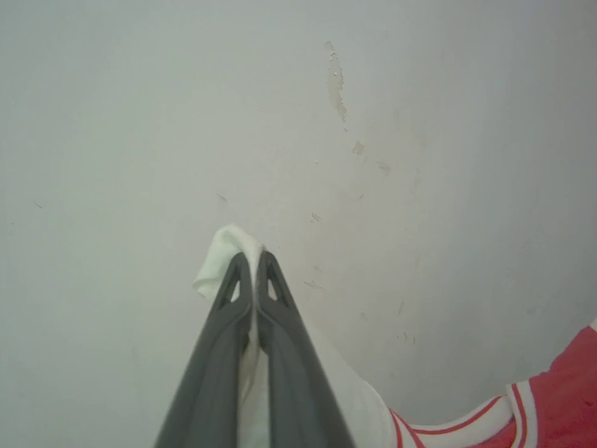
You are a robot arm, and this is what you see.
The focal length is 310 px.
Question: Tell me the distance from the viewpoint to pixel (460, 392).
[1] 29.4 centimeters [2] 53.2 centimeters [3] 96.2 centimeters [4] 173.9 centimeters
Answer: 2

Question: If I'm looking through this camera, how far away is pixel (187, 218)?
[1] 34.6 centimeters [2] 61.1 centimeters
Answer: 1

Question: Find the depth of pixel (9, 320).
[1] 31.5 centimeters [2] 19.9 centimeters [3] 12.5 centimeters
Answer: 1

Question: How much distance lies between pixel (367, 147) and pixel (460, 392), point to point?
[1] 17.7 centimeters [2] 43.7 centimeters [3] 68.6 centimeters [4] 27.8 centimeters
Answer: 2

